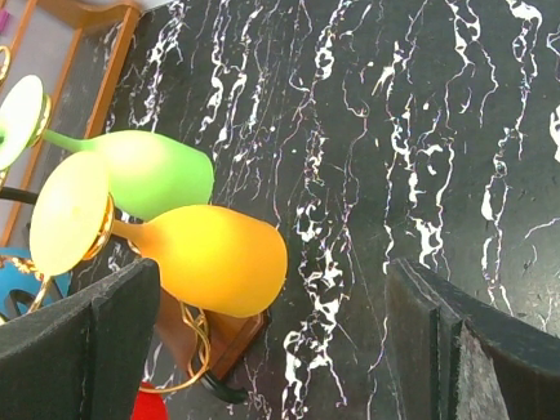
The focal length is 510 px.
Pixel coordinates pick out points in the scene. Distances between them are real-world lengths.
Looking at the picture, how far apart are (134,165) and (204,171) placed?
4.6 cm

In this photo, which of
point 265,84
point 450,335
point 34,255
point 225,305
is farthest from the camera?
point 265,84

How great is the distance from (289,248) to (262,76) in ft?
0.76

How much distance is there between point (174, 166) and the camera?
1.107ft

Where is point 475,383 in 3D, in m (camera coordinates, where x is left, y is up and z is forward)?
(-0.033, -0.029, 0.084)

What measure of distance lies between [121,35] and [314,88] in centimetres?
42.1

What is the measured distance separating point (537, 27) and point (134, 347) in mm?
460

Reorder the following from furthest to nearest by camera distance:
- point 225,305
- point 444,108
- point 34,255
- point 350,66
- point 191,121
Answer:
point 191,121 → point 350,66 → point 444,108 → point 225,305 → point 34,255

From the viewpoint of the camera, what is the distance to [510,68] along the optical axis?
449mm

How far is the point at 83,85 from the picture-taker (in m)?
0.90

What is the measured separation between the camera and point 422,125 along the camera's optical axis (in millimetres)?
486

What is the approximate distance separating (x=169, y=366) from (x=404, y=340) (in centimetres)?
50.4

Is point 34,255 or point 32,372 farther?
point 34,255

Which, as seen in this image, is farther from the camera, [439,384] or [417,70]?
[417,70]

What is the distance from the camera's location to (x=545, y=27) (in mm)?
441

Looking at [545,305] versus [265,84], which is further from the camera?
[265,84]

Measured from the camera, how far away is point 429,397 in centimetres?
10.9

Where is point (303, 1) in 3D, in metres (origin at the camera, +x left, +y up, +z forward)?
(-0.030, 0.261, 0.634)

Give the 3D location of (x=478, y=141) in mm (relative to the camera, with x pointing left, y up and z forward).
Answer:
(-178, 62, 448)

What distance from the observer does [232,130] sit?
64.3 cm

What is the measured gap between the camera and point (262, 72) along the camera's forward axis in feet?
2.10

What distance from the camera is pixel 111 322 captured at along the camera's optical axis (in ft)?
0.37

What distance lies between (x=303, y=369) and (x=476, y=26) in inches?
14.60
